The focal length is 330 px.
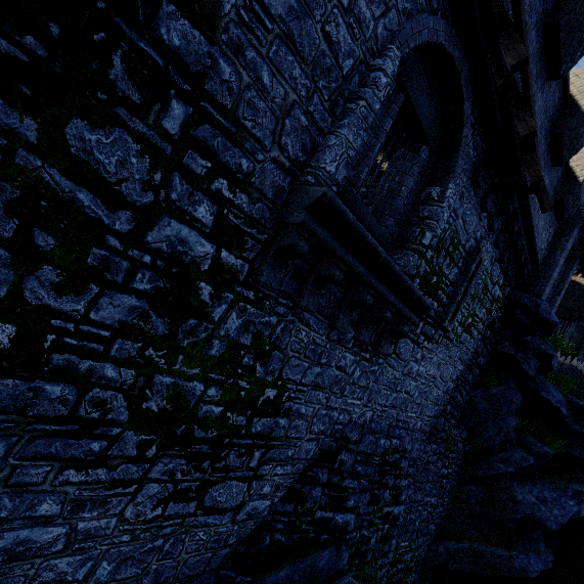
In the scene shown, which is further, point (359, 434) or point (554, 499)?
point (554, 499)

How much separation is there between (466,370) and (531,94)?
8829 mm

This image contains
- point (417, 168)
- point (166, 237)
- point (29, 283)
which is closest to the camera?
point (29, 283)

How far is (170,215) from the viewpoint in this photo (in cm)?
333

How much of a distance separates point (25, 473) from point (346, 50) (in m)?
5.93

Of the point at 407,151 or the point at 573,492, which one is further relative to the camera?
the point at 573,492

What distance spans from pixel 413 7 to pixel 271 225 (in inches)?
149

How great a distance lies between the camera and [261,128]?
12.3 ft

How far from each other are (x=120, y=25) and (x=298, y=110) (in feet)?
6.50

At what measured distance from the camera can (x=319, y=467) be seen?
6.64 meters

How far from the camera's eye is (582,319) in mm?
22772

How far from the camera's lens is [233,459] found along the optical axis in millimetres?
4980

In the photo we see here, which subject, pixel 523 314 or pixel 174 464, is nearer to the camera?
pixel 174 464

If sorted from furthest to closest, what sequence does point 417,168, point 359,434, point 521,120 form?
1. point 359,434
2. point 417,168
3. point 521,120

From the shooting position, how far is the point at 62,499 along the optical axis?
3.37 m

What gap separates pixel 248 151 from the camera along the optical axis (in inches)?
147

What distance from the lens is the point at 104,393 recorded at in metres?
3.37

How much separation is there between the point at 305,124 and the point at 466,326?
878 centimetres

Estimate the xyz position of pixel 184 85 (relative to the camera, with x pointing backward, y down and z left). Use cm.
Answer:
(-310, -192, 101)

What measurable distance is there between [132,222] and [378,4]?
4226 mm

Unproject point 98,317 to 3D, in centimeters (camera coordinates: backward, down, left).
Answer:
(-313, 25, 189)

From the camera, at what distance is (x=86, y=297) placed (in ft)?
9.89

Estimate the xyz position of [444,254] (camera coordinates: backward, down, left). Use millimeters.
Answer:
(-7809, -874, -3557)
